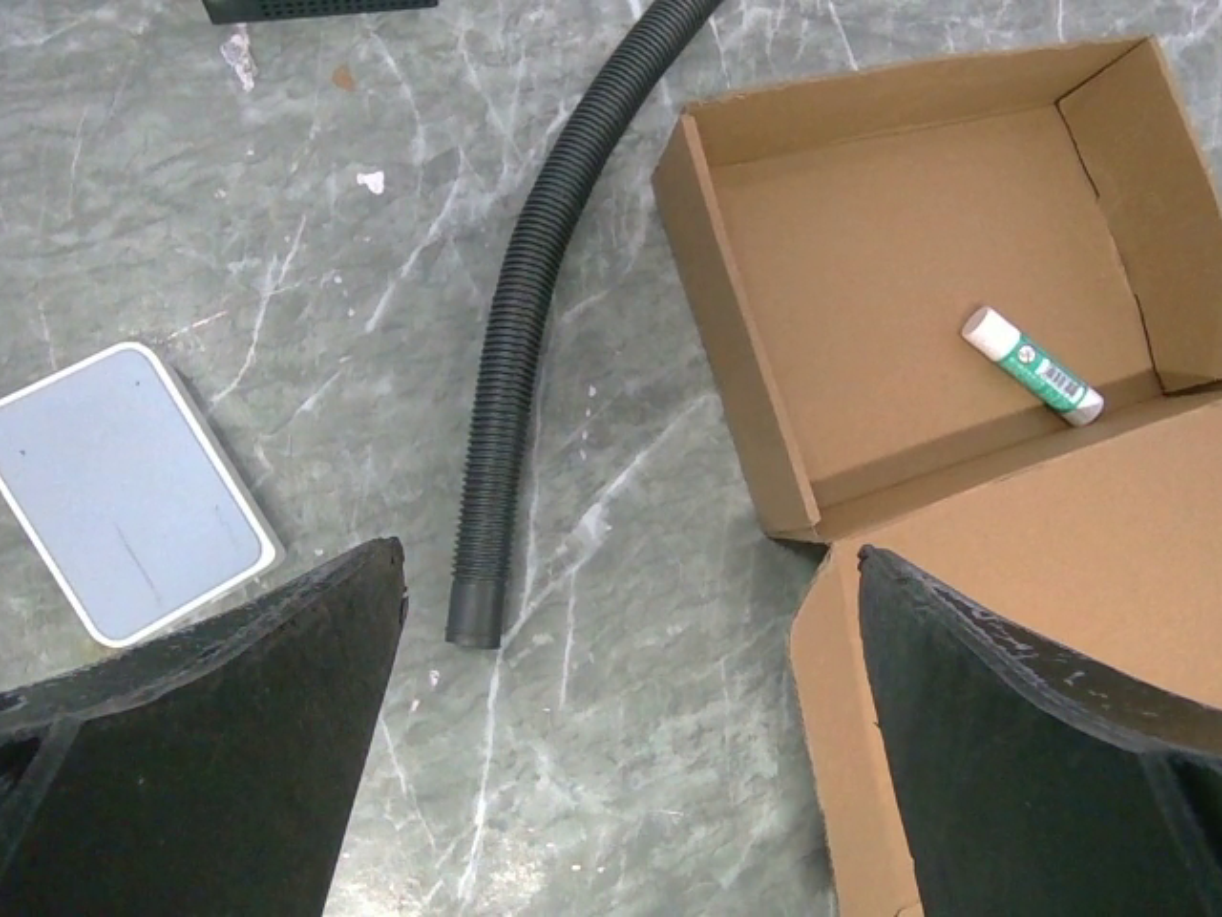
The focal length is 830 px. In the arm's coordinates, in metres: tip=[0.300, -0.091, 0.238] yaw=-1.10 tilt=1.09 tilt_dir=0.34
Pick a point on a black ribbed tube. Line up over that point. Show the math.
Black ribbed tube: pixel (600, 109)
Spot straight below the gripper: (519, 593)
Error right in the picture: about 0.024 m
Error up in the picture: about 0.219 m
Picture right, in the arm's axes = (cos(yaw), sin(yaw)) = (cos(-1.10), sin(-1.10)) = (0.454, -0.891)
Picture up, in the arm's axes = (-sin(yaw), cos(yaw)) = (0.891, 0.454)
Move = error right * picture right + error up * picture up = 0.024 * (0.454, -0.891) + 0.219 * (0.891, 0.454) = (0.206, 0.078) m
New position = tip + move = (0.300, -0.091) + (0.206, 0.078) = (0.506, -0.013) m
Distance to move = sqrt(0.206^2 + 0.078^2) = 0.220 m
Lined up already (within 0.02 m)? 0.220 >= 0.02, so no
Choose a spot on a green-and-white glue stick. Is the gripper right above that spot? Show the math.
Green-and-white glue stick: pixel (993, 335)
Spot straight below the gripper: (519, 593)
Error right in the picture: about 0.227 m
Error up in the picture: about 0.131 m
Picture right, in the arm's axes = (cos(yaw), sin(yaw)) = (cos(-1.10), sin(-1.10)) = (0.454, -0.891)
Picture up, in the arm's axes = (-sin(yaw), cos(yaw)) = (0.891, 0.454)
Move = error right * picture right + error up * picture up = 0.227 * (0.454, -0.891) + 0.131 * (0.891, 0.454) = (0.220, -0.143) m
New position = tip + move = (0.300, -0.091) + (0.220, -0.143) = (0.520, -0.234) m
Distance to move = sqrt(0.220^2 + (-0.143)^2) = 0.262 m
Lined up (within 0.02 m)? 0.262 >= 0.02, so no
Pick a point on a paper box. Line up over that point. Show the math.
Paper box: pixel (1184, 533)
Spot straight below the gripper: (519, 593)
Error right in the picture: about 0.314 m
Error up in the picture: about 0.033 m
Picture right, in the arm's axes = (cos(yaw), sin(yaw)) = (cos(-1.10), sin(-1.10)) = (0.454, -0.891)
Picture up, in the arm's axes = (-sin(yaw), cos(yaw)) = (0.891, 0.454)
Move = error right * picture right + error up * picture up = 0.314 * (0.454, -0.891) + 0.033 * (0.891, 0.454) = (0.172, -0.265) m
New position = tip + move = (0.300, -0.091) + (0.172, -0.265) = (0.472, -0.356) m
Distance to move = sqrt(0.172^2 + (-0.265)^2) = 0.316 m
Lined up already (within 0.02 m)? 0.316 >= 0.02, so no
